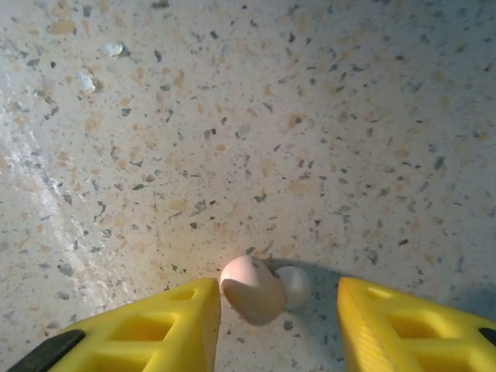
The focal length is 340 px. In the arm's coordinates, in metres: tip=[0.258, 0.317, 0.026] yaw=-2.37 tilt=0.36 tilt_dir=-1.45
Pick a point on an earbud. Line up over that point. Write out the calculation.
Earbud: pixel (253, 289)
Spot straight below the gripper: (275, 287)
Gap right in the picture ≈ -0.006 m
Gap up in the picture ≈ 0.001 m
Picture right, in the arm's axes = (cos(yaw), sin(yaw)) = (cos(-2.37), sin(-2.37)) = (-0.717, -0.697)
Picture up, in the arm's axes = (-sin(yaw), cos(yaw)) = (0.697, -0.717)
Move = gap right * picture right + gap up * picture up = -0.006 * (-0.717, -0.697) + 0.001 * (0.697, -0.717) = (0.005, 0.003) m
Goal = tip + move = (0.258, 0.317) + (0.005, 0.003) = (0.263, 0.320) m
Length of the move = sqrt(0.005^2 + 0.003^2) = 0.006 m
Already lined up (within 0.02 m)? 0.006 < 0.02, so yes
